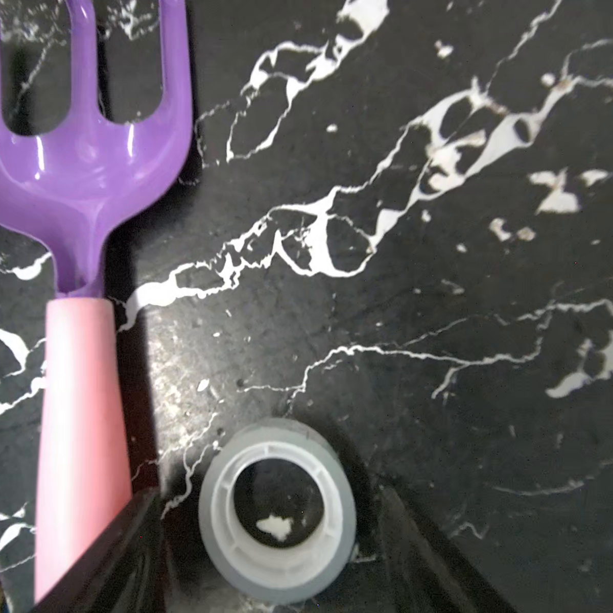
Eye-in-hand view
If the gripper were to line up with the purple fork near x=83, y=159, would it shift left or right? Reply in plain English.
Relative to the end effector, the purple fork near x=83, y=159 falls on the left.
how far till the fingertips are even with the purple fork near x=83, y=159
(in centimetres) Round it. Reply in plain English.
In the pointing direction, the distance still to close between the jaws and the purple fork near x=83, y=159 is 5 cm.
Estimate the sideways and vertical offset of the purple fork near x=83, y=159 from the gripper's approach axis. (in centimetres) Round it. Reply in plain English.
To center the purple fork near x=83, y=159 on the tool axis, the gripper moves 6 cm left and 8 cm up.
